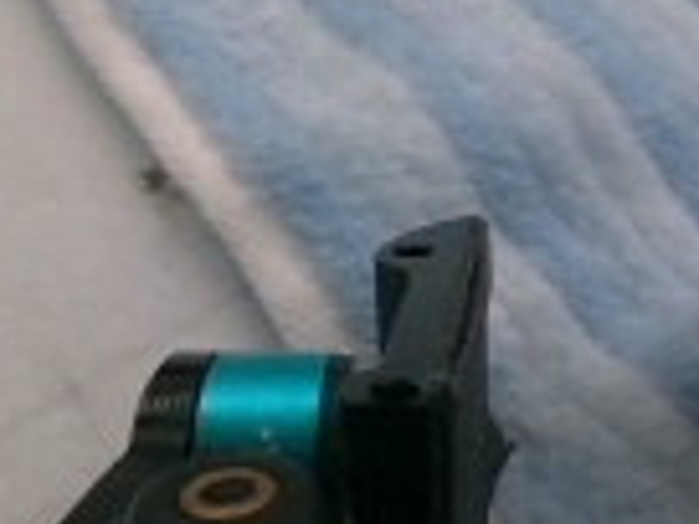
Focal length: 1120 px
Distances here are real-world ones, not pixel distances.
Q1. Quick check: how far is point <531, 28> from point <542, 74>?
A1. 8 mm

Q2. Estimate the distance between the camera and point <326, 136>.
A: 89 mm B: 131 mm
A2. B: 131 mm

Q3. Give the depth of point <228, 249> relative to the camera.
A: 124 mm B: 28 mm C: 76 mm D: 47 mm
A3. A: 124 mm

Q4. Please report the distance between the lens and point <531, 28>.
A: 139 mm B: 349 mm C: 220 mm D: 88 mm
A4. A: 139 mm

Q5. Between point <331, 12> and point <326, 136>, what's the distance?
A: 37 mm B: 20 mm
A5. B: 20 mm

